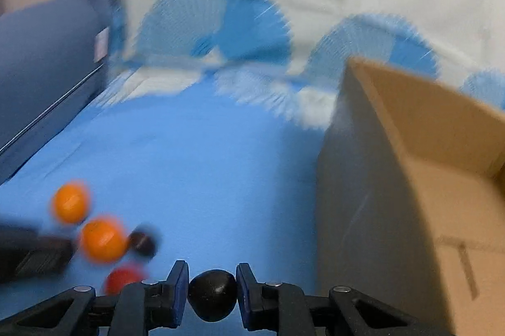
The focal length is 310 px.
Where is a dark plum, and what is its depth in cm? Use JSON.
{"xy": [211, 301], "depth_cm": 12.8}
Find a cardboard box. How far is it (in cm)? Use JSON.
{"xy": [380, 188], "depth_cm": 14.9}
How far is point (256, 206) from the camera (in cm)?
29.6
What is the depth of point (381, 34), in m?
0.42
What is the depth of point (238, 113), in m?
0.41
